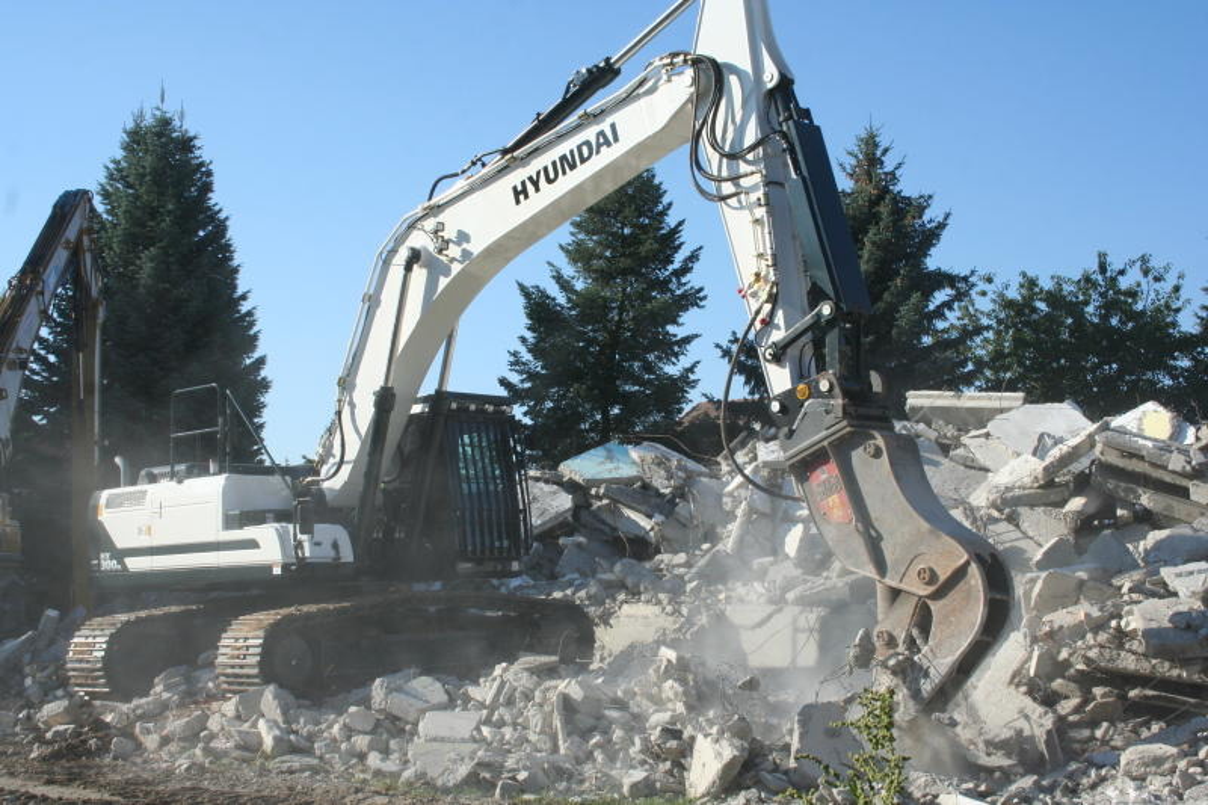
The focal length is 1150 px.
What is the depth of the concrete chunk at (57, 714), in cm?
915.6
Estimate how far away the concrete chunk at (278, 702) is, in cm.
823.4
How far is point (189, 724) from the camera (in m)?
8.148
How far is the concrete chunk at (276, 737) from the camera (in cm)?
752.0
